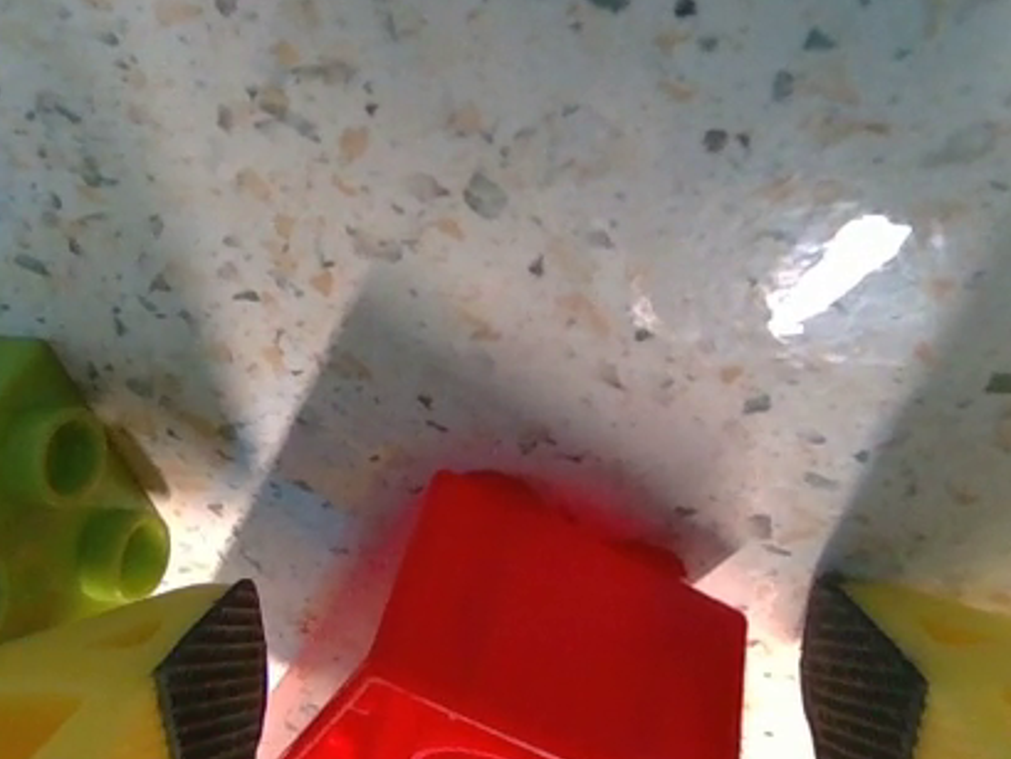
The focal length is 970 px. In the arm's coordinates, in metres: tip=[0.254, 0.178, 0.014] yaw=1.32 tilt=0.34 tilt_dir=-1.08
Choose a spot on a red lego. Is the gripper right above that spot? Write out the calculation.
Red lego: at (542, 705)
Where the gripper would land: (534, 631)
Error right in the image ≈ 0.004 m
Error up in the image ≈ 0.009 m (as if seen from straight overhead; perspective puts the point's pixel below the landing spot)
Image right, in the arm's axes = (cos(yaw), sin(yaw)) = (cos(1.32), sin(1.32)) = (0.248, 0.969)
Image up, in the arm's axes = (-sin(yaw), cos(yaw)) = (-0.969, 0.248)
Move = error right · image right + error up · image up = 0.004 · (0.248, 0.969) + 0.009 · (-0.969, 0.248) = (-0.008, 0.006) m
Target = tip + move = (0.254, 0.178) + (-0.008, 0.006) = (0.246, 0.184) m
Length of the move = √((-0.008)² + 0.006²) = 0.010 m
Lined up (within 0.02 m)? 0.010 < 0.02, so yes
